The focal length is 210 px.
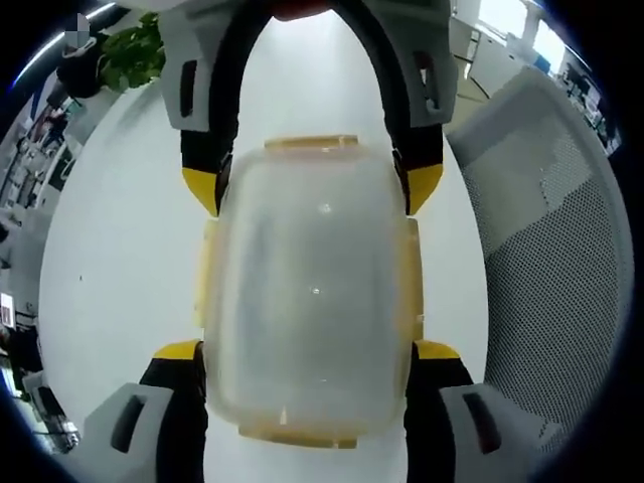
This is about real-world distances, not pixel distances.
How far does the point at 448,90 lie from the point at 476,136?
0.21 metres

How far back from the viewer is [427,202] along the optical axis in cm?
18.7

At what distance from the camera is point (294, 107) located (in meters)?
0.24

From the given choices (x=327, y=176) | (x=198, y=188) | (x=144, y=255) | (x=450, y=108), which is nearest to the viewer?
(x=450, y=108)

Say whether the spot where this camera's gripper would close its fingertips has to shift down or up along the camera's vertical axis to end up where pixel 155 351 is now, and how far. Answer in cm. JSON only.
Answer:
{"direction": "down", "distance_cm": 6.8}

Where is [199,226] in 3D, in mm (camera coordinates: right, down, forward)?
(-121, -18, 200)

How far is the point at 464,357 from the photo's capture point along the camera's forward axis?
139mm

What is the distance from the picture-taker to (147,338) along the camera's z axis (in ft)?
0.55

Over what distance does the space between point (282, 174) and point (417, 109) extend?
131 millimetres

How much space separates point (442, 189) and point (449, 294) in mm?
107

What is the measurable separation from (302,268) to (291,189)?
6.6 centimetres

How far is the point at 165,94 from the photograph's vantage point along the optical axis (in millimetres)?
57

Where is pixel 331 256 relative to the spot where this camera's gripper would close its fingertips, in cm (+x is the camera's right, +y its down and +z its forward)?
(1.4, -4.2, 2.8)

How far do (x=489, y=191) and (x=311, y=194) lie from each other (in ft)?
0.71

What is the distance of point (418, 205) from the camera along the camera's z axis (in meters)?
0.11

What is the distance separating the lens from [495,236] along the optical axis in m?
0.18

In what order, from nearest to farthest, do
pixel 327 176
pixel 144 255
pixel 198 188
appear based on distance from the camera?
pixel 198 188
pixel 327 176
pixel 144 255

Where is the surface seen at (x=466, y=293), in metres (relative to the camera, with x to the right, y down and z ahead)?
(0.139, 0.046, 0.157)

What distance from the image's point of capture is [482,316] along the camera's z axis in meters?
0.15

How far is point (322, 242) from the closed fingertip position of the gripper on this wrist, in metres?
0.06

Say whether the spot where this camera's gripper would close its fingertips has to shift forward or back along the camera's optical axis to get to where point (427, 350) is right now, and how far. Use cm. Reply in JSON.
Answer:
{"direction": "back", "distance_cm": 4.0}

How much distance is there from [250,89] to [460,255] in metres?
0.38

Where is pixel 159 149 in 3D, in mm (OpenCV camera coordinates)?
(-259, -156, 257)

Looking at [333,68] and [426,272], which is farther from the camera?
[333,68]

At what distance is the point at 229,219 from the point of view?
0.16 meters

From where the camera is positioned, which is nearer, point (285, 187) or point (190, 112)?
point (190, 112)
